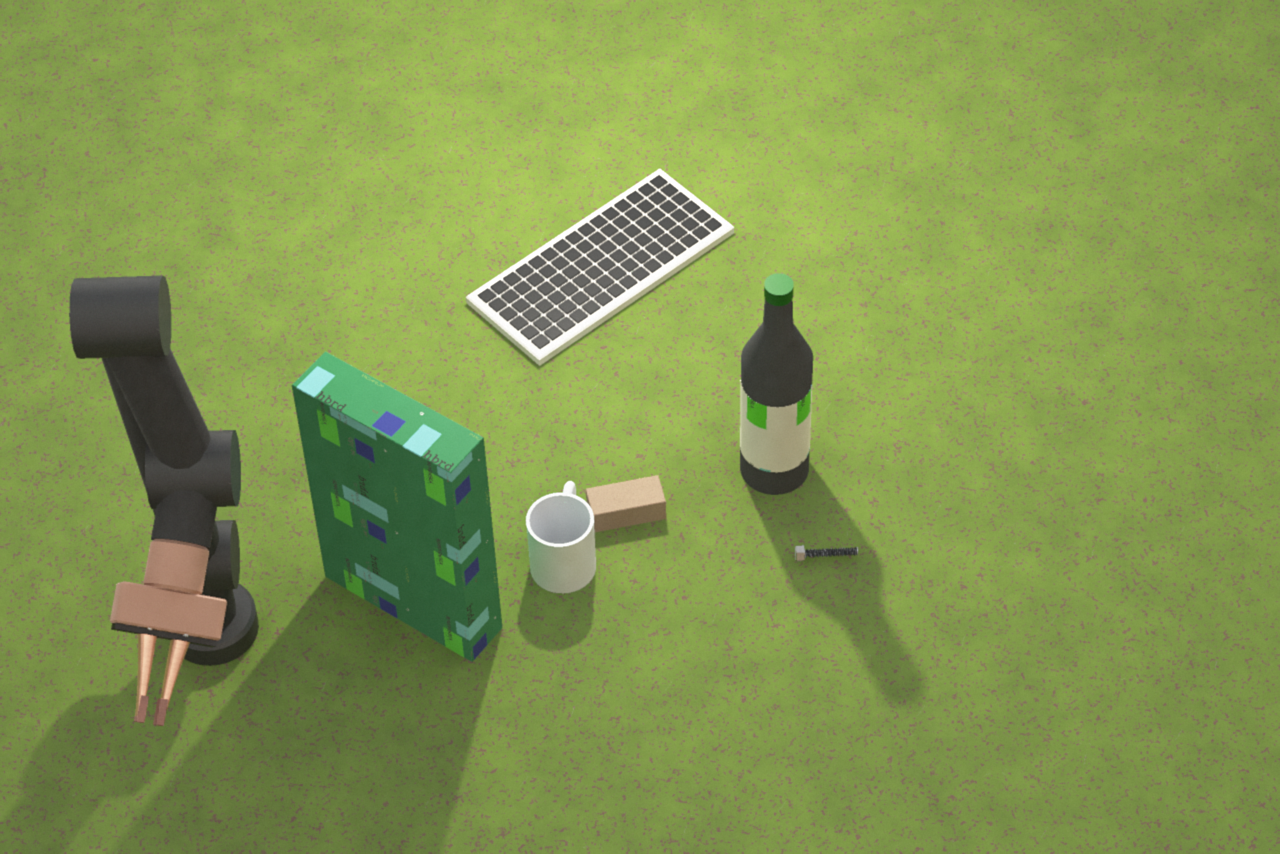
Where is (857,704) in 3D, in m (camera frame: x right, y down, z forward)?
(0.224, 0.286, 3.003)

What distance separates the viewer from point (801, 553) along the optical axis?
310.9 centimetres

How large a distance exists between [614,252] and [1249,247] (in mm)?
740

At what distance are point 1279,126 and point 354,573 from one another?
50.08 inches

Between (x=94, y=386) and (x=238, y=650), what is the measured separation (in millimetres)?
425

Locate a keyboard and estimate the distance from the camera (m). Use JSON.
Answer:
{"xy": [599, 266], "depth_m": 3.376}

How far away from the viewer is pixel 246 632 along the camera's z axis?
3038 mm

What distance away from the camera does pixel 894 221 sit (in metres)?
3.432

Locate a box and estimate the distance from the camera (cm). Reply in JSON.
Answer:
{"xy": [626, 503], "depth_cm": 313.4}

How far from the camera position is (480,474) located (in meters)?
2.856

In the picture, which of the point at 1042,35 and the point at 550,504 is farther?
the point at 1042,35

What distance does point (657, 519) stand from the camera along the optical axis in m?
3.156

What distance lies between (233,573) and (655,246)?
709 mm

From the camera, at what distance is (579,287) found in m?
3.357

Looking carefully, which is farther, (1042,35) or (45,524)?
(1042,35)

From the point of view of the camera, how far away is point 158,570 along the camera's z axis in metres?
2.652

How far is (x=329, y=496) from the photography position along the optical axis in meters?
2.986

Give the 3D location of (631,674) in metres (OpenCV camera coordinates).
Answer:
(-0.009, 0.258, 3.032)

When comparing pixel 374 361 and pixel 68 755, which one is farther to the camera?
pixel 374 361
